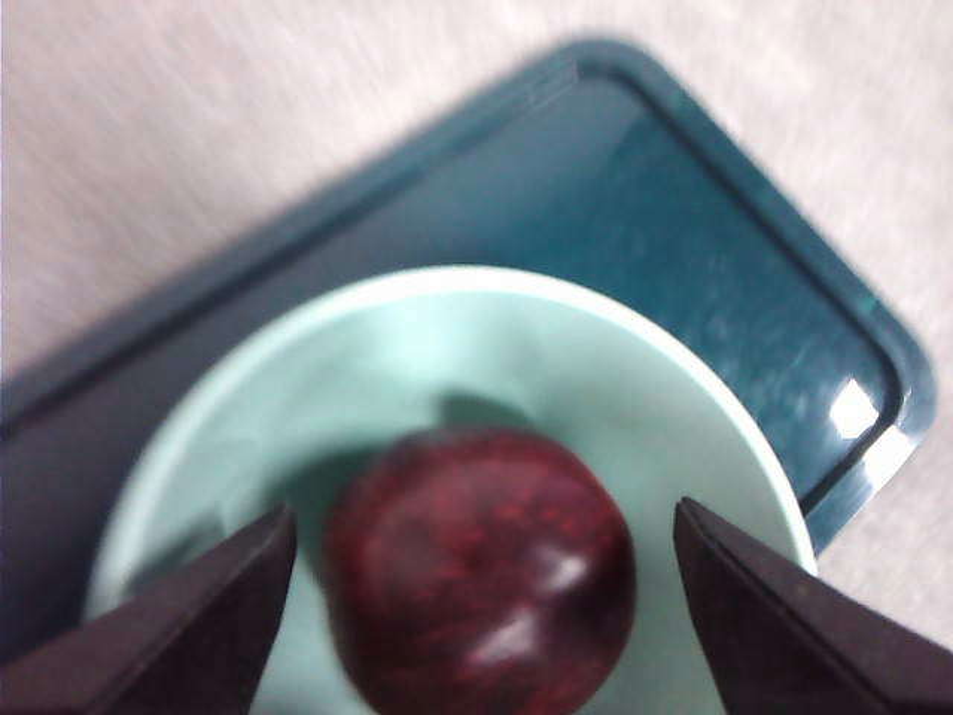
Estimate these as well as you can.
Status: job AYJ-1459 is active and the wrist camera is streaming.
[request] What's the camera's distance to the plum at 481,574? (Unit: centimetres) Digits only.
[reply] 11.3
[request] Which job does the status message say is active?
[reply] The active job is AYJ-1459.
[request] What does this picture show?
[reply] A dark red, round, plum-like fruit sits in a pale green bowl on a dark teal tray, with two dark gripper fingers on either side of it.
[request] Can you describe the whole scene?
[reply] A pale mint-green bowl holding a shiny dark red fruit rests on a dark teal tray with rounded corners. The tray lies on a light greyish-beige surface, and the view is somewhat blurry. Two dark gripper fingers reach in from the lower left and lower right edges.
